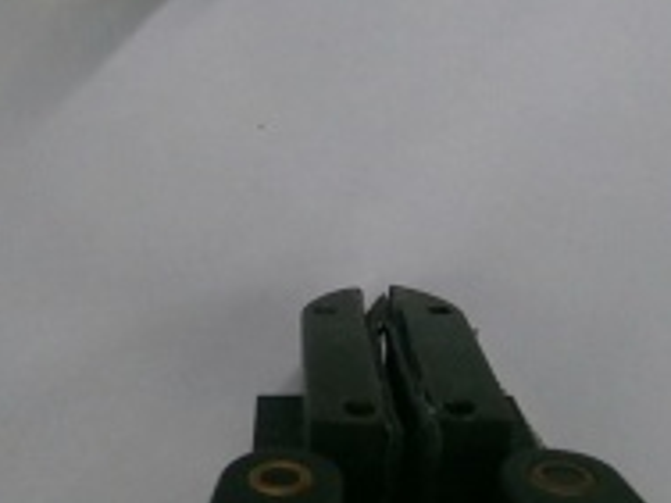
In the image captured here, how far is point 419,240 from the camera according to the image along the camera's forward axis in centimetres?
12.2

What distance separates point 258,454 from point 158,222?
5.4 cm

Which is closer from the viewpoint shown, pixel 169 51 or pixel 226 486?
pixel 226 486

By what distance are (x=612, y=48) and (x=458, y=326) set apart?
69 mm

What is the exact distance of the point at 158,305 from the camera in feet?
0.375

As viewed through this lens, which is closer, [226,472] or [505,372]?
[226,472]

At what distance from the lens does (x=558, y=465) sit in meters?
0.072

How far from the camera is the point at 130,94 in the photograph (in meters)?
0.120

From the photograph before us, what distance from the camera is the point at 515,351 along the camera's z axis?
12.0 cm

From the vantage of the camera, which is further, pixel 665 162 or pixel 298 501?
pixel 665 162

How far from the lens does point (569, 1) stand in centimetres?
13.4

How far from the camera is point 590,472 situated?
2.82 inches

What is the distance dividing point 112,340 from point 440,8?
0.246ft

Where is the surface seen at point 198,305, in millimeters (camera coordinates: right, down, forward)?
(-21, 8, 115)

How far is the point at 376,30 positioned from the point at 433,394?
0.072 m

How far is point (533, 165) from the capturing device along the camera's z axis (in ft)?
0.418

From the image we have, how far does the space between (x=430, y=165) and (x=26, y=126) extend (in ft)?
0.205

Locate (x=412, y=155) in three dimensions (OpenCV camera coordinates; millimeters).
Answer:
(12, -15, 125)

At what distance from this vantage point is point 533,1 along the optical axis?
13.3 cm

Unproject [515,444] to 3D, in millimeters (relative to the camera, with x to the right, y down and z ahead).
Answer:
(18, 19, 75)
